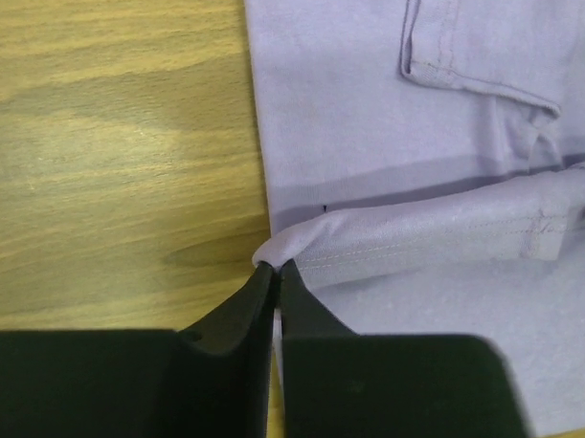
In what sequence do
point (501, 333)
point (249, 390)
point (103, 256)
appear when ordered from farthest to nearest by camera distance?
point (501, 333), point (103, 256), point (249, 390)

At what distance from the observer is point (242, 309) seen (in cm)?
9.3

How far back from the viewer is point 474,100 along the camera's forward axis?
178 mm

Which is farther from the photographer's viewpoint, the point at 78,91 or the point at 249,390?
the point at 78,91

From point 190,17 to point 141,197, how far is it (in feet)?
0.249

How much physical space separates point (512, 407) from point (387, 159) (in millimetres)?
153

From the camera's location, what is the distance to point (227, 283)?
177 millimetres

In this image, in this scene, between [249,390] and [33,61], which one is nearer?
[249,390]

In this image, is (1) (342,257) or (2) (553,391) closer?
(1) (342,257)

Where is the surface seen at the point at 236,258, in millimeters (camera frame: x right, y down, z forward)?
(-26, 18, 175)

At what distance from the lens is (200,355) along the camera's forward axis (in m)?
0.042

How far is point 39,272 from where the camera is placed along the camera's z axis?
0.158 metres

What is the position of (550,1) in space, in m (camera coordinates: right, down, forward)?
(0.116, -0.098, 0.167)

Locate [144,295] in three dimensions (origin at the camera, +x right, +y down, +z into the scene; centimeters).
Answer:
(-6.7, 3.4, 16.9)

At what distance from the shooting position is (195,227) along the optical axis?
6.61 inches

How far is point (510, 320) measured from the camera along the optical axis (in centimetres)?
20.6

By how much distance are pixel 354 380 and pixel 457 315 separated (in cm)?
19.1

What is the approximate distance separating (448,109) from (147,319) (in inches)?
6.79

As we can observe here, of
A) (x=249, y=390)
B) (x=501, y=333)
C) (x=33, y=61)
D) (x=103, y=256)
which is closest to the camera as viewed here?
(x=249, y=390)

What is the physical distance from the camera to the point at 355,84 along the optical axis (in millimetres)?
164

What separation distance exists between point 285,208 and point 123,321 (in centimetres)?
9.0

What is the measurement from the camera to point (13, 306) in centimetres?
15.9

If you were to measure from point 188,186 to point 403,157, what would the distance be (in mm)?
100
